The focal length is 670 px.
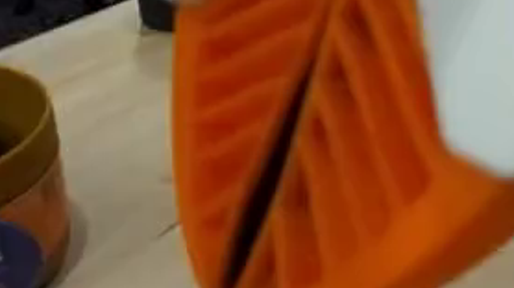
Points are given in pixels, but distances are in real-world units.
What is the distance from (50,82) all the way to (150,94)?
9.2 cm

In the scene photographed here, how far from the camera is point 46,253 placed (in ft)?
1.299

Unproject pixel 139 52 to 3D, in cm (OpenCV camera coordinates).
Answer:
(-10.9, -8.7, 68.5)

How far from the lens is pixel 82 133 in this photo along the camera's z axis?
56.0cm

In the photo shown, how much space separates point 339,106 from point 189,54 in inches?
1.62

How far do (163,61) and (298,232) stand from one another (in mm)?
554

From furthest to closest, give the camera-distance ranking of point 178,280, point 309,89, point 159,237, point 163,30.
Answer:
point 163,30 → point 159,237 → point 178,280 → point 309,89

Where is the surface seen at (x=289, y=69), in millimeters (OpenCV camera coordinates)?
(6, -14, 131)

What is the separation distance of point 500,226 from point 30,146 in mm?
296

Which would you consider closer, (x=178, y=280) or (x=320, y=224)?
(x=320, y=224)

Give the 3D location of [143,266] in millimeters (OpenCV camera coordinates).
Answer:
(-67, 75, 421)

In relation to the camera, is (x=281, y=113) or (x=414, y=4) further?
(x=281, y=113)

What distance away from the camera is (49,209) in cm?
38.7

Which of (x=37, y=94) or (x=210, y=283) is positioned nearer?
(x=210, y=283)

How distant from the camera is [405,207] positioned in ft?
0.345

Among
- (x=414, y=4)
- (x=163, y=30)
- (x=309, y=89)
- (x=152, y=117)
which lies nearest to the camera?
(x=414, y=4)

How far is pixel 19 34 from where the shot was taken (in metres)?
3.027

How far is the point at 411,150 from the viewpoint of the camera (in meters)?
0.108

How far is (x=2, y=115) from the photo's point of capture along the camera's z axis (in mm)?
446

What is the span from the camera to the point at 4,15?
321.4 cm

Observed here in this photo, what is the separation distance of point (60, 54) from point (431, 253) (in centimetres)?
62.7

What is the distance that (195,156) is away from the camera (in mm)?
143

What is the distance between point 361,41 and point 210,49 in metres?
0.038
